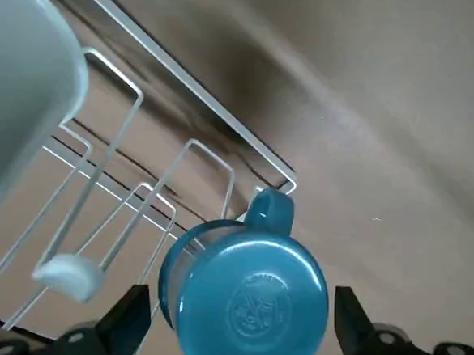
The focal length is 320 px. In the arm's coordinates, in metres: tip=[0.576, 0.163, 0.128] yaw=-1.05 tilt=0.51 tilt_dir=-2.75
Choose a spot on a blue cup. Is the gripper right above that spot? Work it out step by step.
Blue cup: at (244, 292)
Spot straight below the gripper: (264, 158)
Offset right in the image: about 0.004 m
Offset up in the image: about 0.027 m, ignoring height (the point only appears below the landing spot because of the viewpoint)
Image right, in the arm's axes = (cos(yaw), sin(yaw)) = (cos(-1.05), sin(-1.05)) = (0.498, -0.867)
Image up, in the arm's axes = (-sin(yaw), cos(yaw)) = (0.867, 0.498)
Move = offset right * image right + offset up * image up = 0.004 * (0.498, -0.867) + 0.027 * (0.867, 0.498) = (0.025, 0.010) m
New position = tip + move = (0.576, 0.163) + (0.025, 0.010) = (0.601, 0.173) m
Distance to move = sqrt(0.025^2 + 0.010^2) = 0.027 m
Lined up (within 0.02 m)? 0.027 >= 0.02, so no
